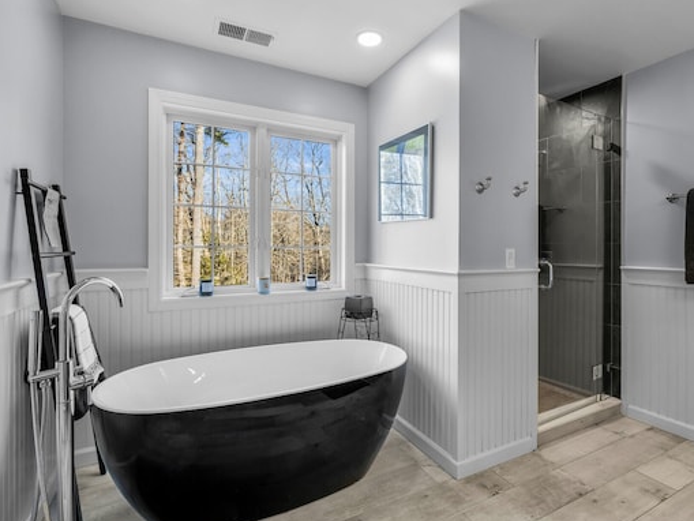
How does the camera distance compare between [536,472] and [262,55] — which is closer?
[536,472]

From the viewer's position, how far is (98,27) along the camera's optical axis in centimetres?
243

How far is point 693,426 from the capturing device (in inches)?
95.5

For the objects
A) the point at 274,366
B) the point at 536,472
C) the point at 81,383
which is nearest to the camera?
the point at 81,383

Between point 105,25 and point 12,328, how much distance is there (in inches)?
69.9

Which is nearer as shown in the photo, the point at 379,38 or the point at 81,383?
the point at 81,383

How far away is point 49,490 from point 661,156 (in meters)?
4.04

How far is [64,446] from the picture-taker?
62.3 inches

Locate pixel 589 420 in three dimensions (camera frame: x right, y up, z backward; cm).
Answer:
(169, -112, -268)

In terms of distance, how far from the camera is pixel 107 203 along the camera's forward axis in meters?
2.45

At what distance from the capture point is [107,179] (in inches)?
96.6

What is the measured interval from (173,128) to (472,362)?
7.79ft

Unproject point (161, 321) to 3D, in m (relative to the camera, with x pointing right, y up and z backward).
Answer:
(-1.12, -0.37, -2.56)

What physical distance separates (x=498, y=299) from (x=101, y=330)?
2287mm

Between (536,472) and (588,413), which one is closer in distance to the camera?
(536,472)

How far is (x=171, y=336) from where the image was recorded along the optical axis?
2585 millimetres

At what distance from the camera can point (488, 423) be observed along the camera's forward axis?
226 cm

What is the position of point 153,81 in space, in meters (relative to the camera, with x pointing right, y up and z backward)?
(-1.16, 1.08, -2.55)

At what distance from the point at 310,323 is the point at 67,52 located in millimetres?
2145

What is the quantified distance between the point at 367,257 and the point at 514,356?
1327mm

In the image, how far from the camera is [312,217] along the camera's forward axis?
3.13 metres

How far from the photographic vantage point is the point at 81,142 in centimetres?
240

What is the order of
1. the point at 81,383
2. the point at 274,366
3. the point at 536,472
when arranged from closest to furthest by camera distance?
the point at 81,383 → the point at 536,472 → the point at 274,366
